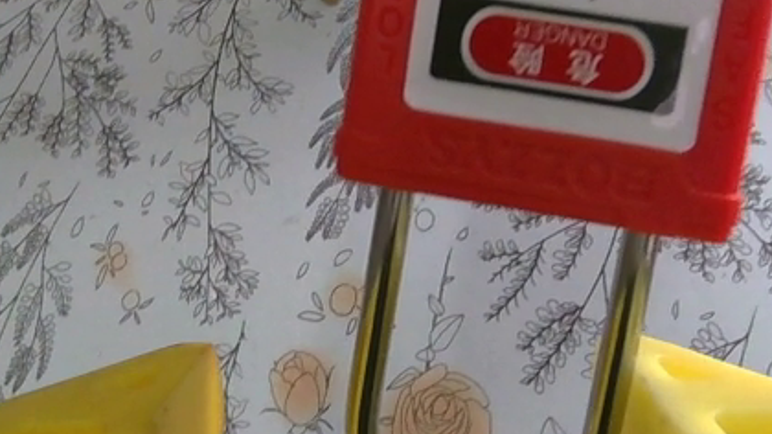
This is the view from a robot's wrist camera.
TCP correction for the shackle at [383, 298]:
Left by 3 millimetres; up by 21 millimetres.
